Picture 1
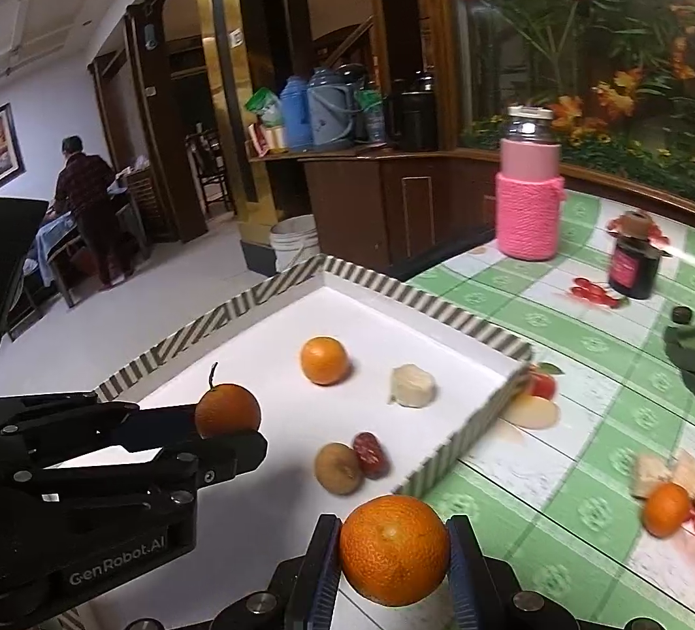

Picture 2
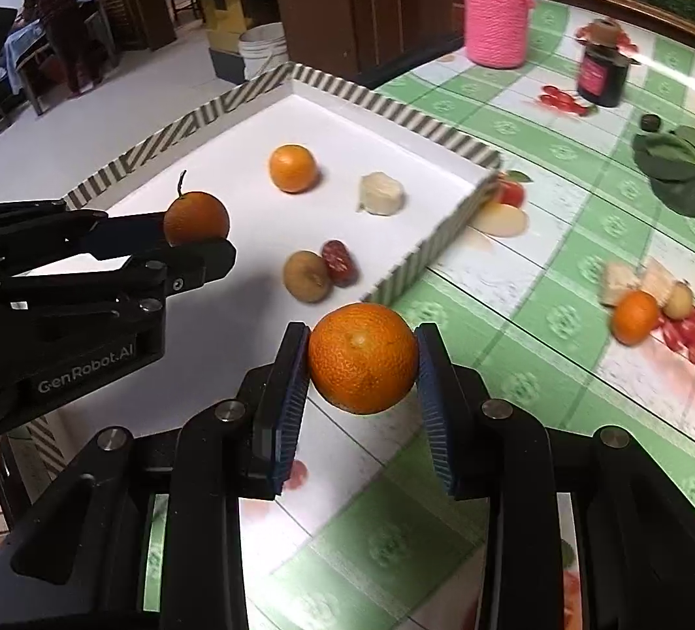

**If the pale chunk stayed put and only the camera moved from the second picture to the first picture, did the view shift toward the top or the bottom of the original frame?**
The top.

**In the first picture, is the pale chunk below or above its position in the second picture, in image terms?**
Below.

